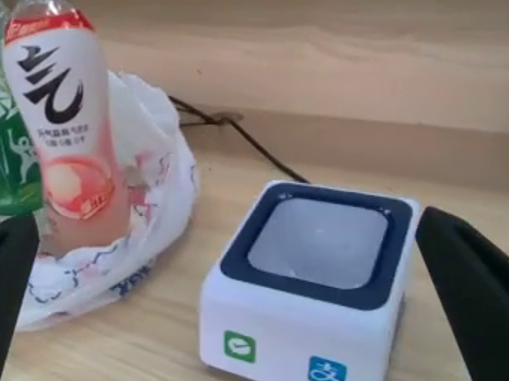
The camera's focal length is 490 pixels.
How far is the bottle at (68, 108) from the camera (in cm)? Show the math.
Real span: about 5.8 cm
Edge pixels: (24, 120), (107, 98)
Span in pixels = sqrt((107 - 24)^2 + (120 - 98)^2) = 86 px
Distance = focal length * real span / span in pixels = 490 * 5.8 / 86 = 33.0 cm
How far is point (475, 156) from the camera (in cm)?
48.0
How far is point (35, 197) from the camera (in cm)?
43.0
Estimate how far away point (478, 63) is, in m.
0.494
